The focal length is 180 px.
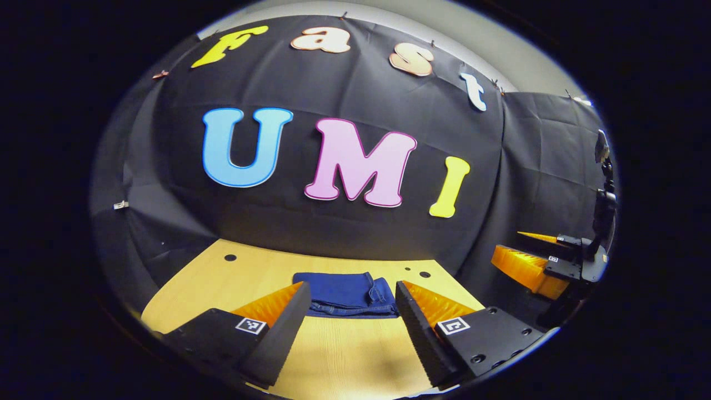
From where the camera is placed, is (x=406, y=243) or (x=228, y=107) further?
(x=406, y=243)

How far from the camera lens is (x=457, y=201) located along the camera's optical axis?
70.3 centimetres

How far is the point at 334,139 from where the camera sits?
499 mm

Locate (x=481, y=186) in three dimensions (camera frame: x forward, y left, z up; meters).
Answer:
(0.717, -0.632, 0.099)

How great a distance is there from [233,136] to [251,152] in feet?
0.311

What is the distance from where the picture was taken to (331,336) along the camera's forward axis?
0.334 metres

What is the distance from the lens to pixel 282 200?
1.817 feet

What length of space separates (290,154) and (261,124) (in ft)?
0.487

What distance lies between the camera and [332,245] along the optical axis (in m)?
0.681

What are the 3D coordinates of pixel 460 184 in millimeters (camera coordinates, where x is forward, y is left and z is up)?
(673, -462, 95)

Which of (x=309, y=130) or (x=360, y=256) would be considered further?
(x=360, y=256)

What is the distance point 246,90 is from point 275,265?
70.9 cm

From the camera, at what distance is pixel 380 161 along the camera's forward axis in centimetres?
55.7

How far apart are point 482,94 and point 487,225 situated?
78.4 cm

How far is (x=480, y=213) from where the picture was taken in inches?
30.83

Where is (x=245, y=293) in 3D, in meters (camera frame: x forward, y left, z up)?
(0.404, 0.336, -0.313)

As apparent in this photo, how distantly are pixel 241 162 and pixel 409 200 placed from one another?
0.605m

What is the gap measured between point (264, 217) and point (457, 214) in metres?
0.824

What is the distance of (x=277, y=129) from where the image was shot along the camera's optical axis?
45.4 centimetres

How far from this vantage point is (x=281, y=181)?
52.4cm
